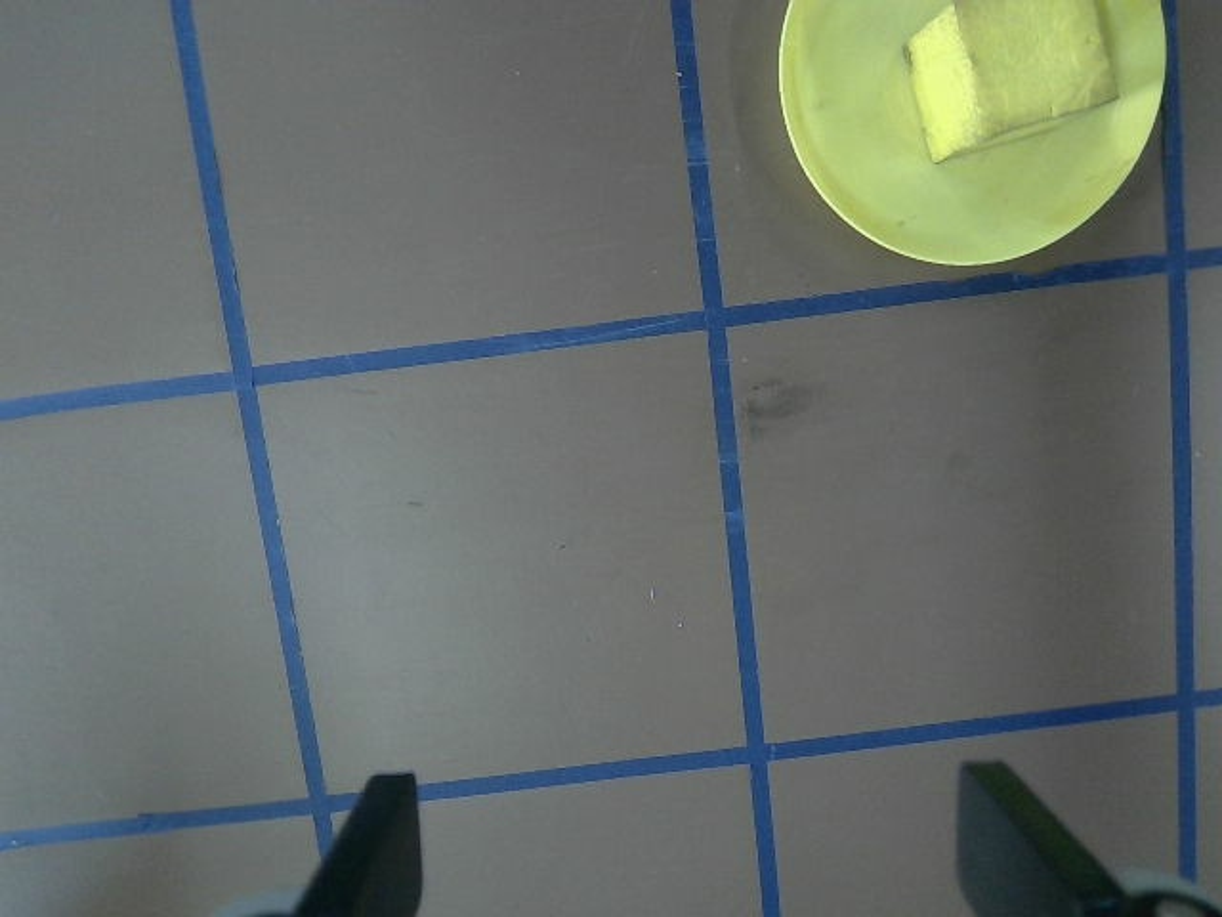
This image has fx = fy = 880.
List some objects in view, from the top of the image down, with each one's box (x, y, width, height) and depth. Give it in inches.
1. yellow plate: [779, 0, 388, 266], 17.0 in
2. yellow sponge block: [905, 0, 212, 162], 14.7 in

